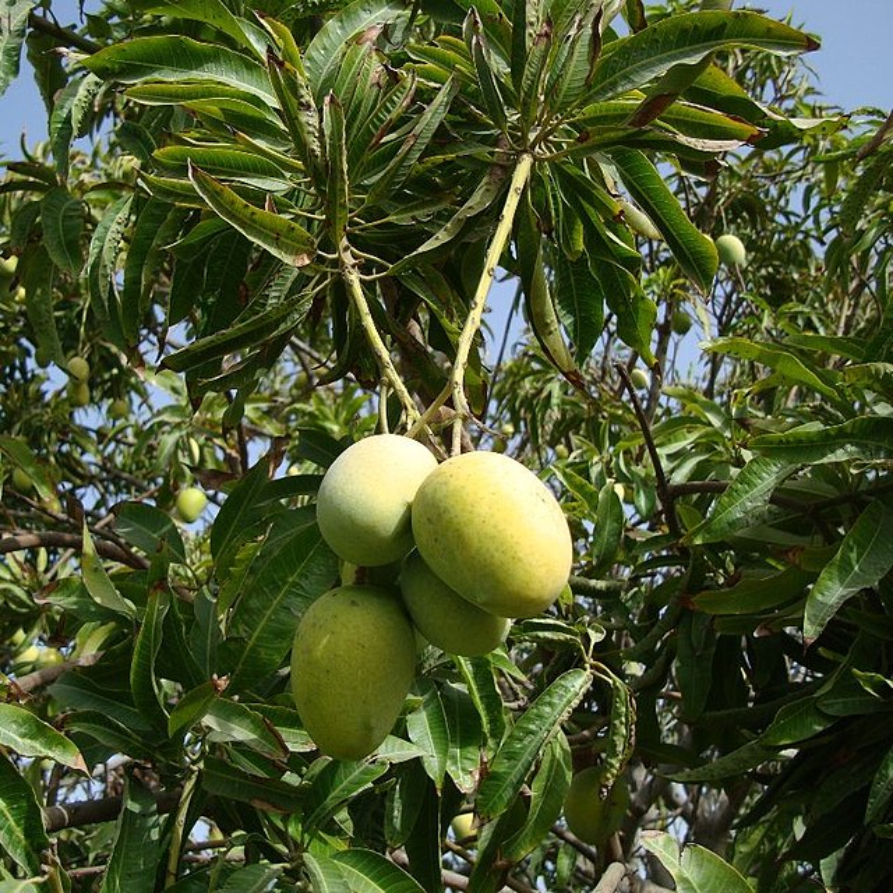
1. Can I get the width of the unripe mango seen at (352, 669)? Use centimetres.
6.7
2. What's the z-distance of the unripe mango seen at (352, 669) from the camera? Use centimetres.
88.1
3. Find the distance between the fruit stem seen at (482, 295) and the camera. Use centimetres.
92.2
